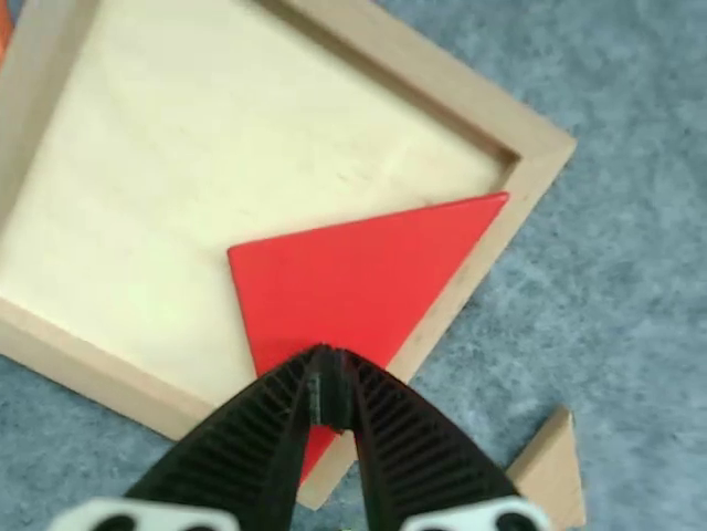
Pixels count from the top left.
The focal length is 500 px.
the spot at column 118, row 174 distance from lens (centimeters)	12.5
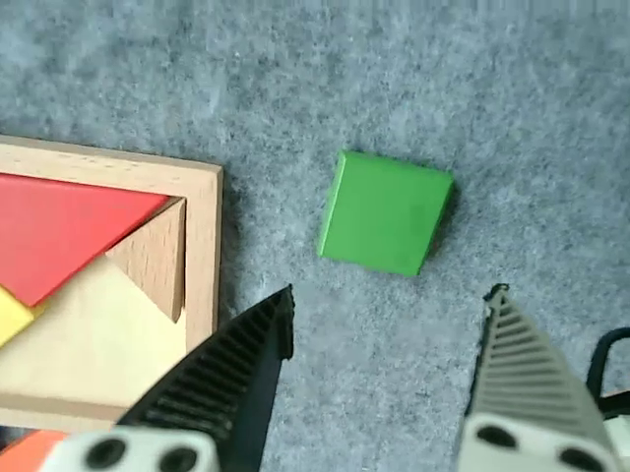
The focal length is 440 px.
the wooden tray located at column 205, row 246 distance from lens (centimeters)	14.5
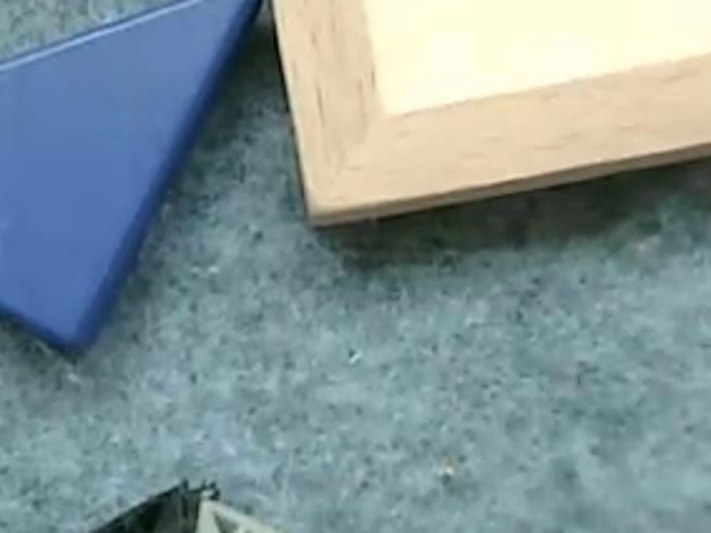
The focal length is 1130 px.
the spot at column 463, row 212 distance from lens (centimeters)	13.6
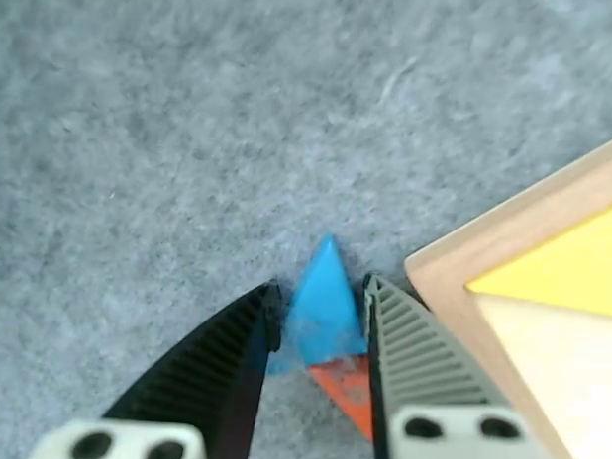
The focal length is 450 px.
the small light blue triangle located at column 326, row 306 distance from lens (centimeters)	11.6
